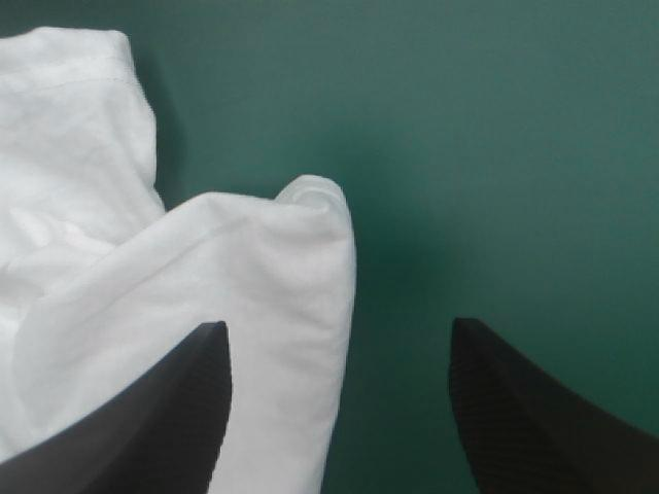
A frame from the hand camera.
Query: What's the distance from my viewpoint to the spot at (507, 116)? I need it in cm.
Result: 19.0 centimeters from the camera.
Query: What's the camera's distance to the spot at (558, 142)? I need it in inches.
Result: Estimated at 7.5 inches.
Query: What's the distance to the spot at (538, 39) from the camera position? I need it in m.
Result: Somewhere near 0.188 meters.
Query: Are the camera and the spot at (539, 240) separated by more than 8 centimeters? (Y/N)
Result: Y.
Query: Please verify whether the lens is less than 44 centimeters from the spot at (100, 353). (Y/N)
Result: Y.
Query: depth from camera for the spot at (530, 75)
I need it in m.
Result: Looks like 0.189 meters.
